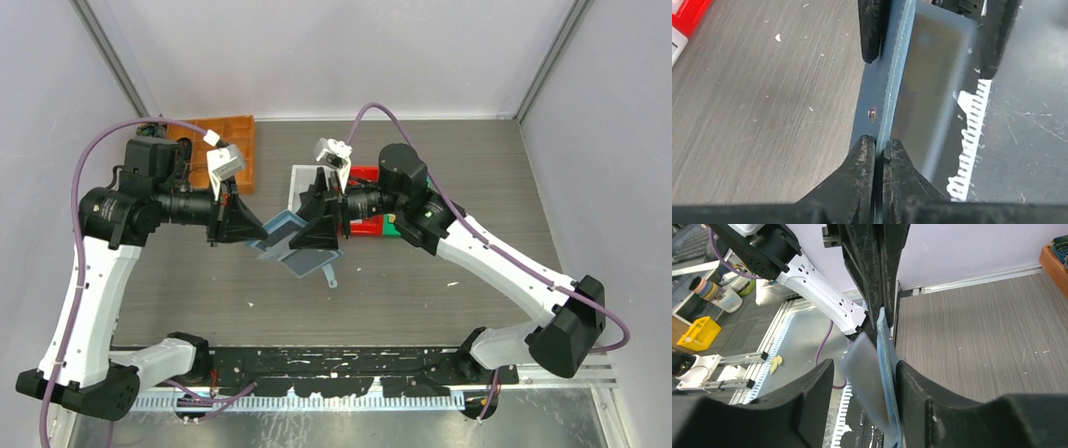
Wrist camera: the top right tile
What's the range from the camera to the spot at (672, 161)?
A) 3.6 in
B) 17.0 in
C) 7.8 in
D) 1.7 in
B
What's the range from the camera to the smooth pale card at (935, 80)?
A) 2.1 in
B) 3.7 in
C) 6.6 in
C
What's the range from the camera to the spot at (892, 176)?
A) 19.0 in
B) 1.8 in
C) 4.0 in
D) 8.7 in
C
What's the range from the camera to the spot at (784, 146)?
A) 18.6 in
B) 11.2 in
A
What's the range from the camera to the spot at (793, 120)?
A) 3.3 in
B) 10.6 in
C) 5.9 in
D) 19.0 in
D
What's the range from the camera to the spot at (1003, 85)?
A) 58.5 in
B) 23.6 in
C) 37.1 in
B
